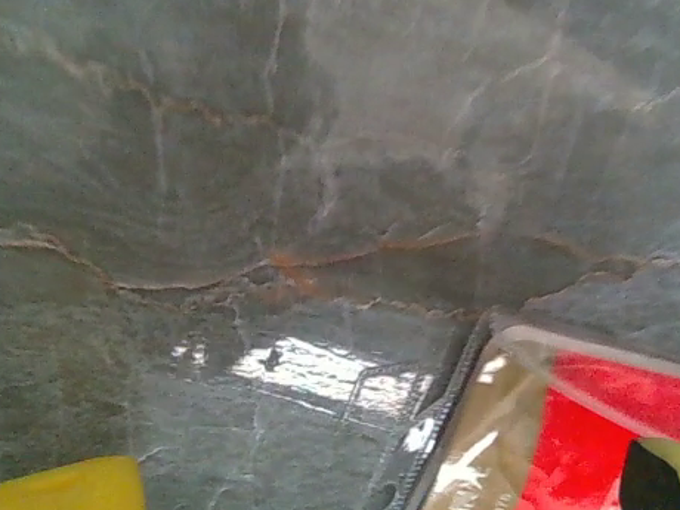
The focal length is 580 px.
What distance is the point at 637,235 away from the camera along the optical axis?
0.365 feet

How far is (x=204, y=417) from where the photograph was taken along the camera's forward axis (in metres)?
0.104

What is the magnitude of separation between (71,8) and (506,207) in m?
0.074

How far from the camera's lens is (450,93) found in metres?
0.094

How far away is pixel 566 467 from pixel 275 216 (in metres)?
0.082

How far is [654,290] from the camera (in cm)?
11.7

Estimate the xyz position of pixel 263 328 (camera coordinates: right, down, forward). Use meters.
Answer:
(-0.013, 0.013, 0.101)

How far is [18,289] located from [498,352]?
0.274ft

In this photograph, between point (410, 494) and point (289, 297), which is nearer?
point (289, 297)

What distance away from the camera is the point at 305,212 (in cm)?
9.5

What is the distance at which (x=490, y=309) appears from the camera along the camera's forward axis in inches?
4.32

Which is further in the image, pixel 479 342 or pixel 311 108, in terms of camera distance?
pixel 479 342

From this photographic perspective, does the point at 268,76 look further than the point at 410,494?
No

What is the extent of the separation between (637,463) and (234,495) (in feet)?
0.235

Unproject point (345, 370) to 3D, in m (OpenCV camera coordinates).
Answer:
(0.001, 0.021, 0.107)

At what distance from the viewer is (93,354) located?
9.6cm

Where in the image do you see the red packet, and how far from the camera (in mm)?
(574,506), 124 mm

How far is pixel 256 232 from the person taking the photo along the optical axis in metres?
0.095
